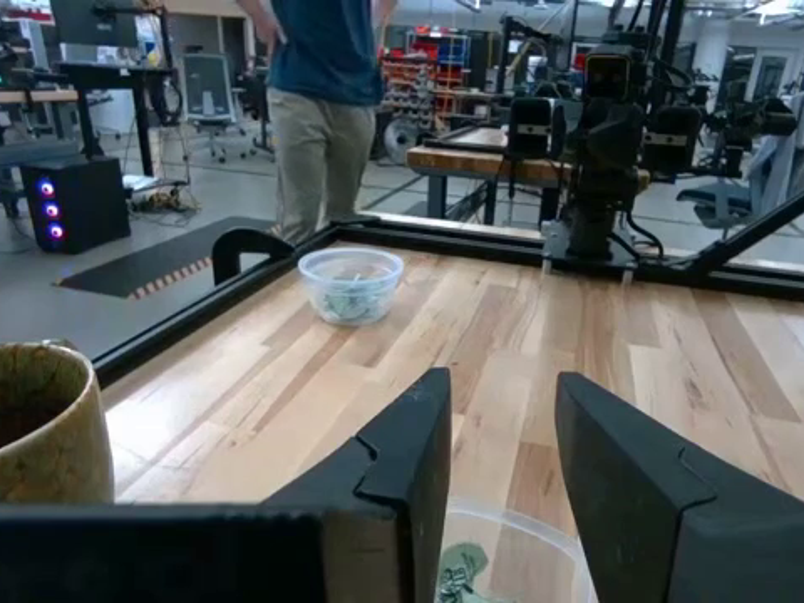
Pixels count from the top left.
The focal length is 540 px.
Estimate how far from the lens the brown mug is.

0.189 metres

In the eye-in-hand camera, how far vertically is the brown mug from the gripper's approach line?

0.056 metres down

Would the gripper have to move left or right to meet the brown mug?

Left

